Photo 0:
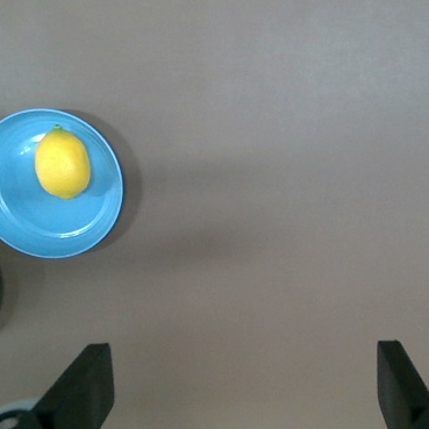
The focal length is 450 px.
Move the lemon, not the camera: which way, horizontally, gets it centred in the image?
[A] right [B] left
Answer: A
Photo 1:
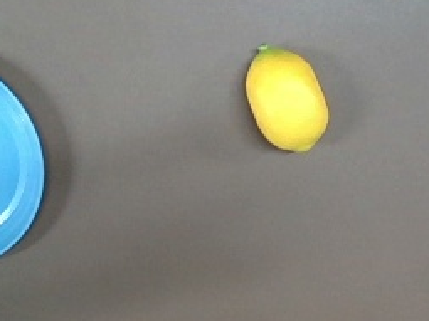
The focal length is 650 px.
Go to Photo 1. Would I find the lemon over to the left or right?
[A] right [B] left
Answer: A
